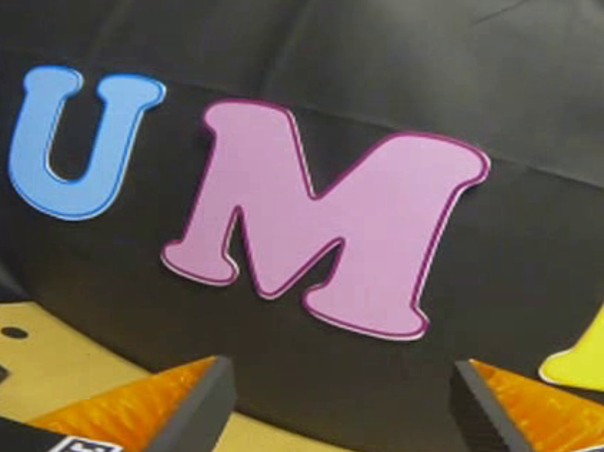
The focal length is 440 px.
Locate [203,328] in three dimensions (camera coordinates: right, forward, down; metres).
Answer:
(-0.148, 0.612, 0.172)

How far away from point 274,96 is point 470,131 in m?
0.260

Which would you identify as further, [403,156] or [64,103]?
[64,103]

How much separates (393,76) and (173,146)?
0.335m

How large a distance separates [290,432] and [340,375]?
0.193 meters

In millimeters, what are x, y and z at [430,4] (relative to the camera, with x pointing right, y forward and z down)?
(165, 486, -337)

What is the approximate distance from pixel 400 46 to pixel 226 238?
0.369m

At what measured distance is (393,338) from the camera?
51.0cm

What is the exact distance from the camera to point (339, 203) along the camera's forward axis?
0.525 metres

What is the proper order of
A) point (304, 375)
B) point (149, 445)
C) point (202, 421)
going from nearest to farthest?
1. point (149, 445)
2. point (202, 421)
3. point (304, 375)

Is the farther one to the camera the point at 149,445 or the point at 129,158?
the point at 129,158

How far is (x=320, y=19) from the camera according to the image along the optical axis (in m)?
0.536

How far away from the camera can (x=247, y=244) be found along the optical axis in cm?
56.9

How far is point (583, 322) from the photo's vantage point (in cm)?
42.4

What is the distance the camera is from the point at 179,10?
0.621 metres

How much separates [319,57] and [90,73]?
0.447m

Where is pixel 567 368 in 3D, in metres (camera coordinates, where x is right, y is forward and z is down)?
(0.323, 0.430, 0.206)

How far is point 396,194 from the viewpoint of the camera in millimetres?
501

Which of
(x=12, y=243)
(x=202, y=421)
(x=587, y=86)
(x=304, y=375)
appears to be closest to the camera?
(x=202, y=421)

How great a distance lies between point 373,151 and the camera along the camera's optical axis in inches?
20.11

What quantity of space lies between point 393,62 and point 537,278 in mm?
351

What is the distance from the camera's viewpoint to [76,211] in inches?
27.10
